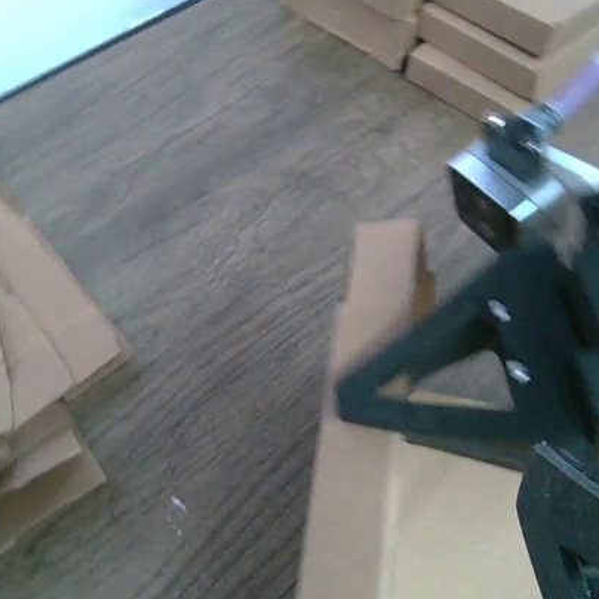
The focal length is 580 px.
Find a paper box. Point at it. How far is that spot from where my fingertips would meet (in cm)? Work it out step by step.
Where the fingertips would meet: at (254, 485), depth ≈ 9.5 cm
Paper box: at (433, 71), depth ≈ 56.6 cm
Forward = object depth - fingertip depth = 56.6 - 9.5 = 47.1 cm
Right of the fingertips ≈ 17.9 cm
Down from the fingertips ≈ -23.2 cm
Total distance = sqrt(forward^2 + right^2 + down^2) = sqrt(47.1^2 + 17.9^2 + (-23.2)^2) = 55.5 cm
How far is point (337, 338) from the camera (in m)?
0.23
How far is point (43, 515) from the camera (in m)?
0.34
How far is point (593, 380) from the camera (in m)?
0.15
